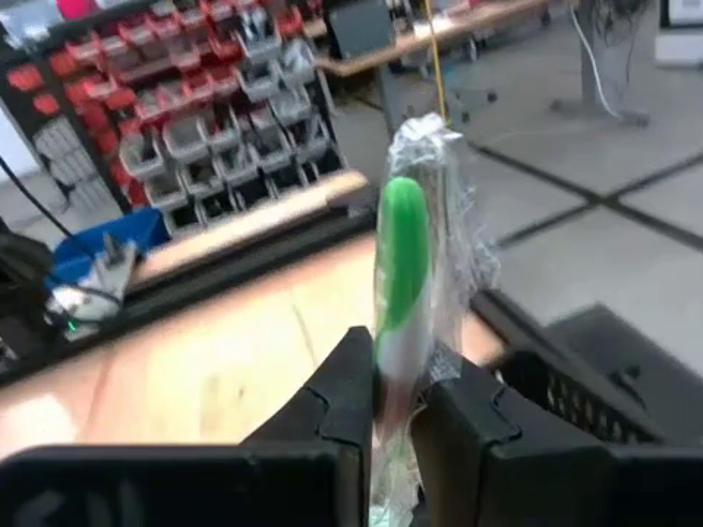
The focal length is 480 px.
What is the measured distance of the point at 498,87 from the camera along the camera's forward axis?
3620mm

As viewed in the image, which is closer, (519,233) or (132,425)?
(132,425)

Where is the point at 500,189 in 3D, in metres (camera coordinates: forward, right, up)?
(2.313, 0.717, 0.357)

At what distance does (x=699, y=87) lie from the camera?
2.61 m

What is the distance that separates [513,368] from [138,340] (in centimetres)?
35.2

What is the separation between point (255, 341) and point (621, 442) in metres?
0.27

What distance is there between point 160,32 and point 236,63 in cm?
29.5

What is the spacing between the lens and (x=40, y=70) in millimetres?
2043

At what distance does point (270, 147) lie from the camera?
2041 millimetres

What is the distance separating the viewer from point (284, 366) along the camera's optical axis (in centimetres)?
35.1

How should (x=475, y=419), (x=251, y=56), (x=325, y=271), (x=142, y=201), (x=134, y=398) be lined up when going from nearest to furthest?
(x=475, y=419) → (x=134, y=398) → (x=325, y=271) → (x=251, y=56) → (x=142, y=201)

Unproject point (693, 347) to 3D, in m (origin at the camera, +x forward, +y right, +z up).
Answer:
(1.274, 0.910, -0.225)

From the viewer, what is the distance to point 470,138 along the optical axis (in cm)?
296.5

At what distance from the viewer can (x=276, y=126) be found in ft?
6.56

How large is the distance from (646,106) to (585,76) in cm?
37.7

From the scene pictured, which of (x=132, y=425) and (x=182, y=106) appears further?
(x=182, y=106)

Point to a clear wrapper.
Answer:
(463, 242)

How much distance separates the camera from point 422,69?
3.97 meters
